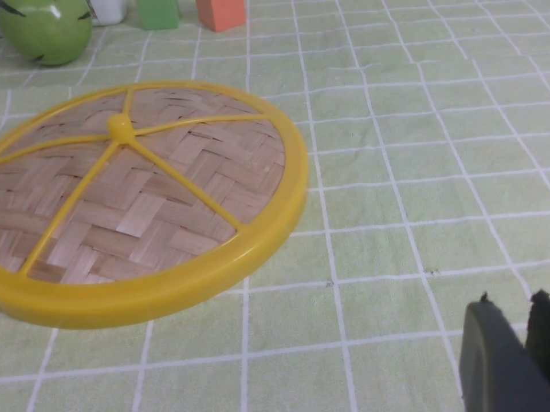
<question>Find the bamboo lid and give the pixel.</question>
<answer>x=124, y=198</answer>
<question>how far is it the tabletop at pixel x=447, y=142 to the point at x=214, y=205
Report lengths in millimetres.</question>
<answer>Roughly 174 millimetres</answer>
